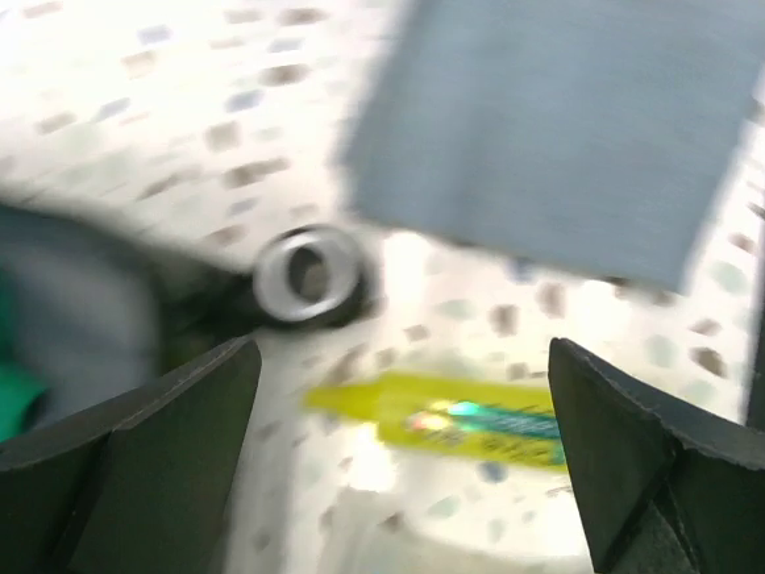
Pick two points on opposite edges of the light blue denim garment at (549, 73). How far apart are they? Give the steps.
Actual size ≈ 20.6 cm
Endpoints: (404, 38), (741, 120)
Size in the image = √((741 − 404)² + (120 − 38)²) = 347 px
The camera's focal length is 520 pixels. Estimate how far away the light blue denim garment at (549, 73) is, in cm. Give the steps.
Depth = focal length × actual size ÷ size in the image = 520 × 20.6 ÷ 347 = 30.9 cm
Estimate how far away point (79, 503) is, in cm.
7.0
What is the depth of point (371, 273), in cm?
31.9
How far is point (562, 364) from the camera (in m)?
0.133
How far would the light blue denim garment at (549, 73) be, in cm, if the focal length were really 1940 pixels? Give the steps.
Depth = focal length × actual size ÷ size in the image = 1940 × 20.6 ÷ 347 = 115.2 cm
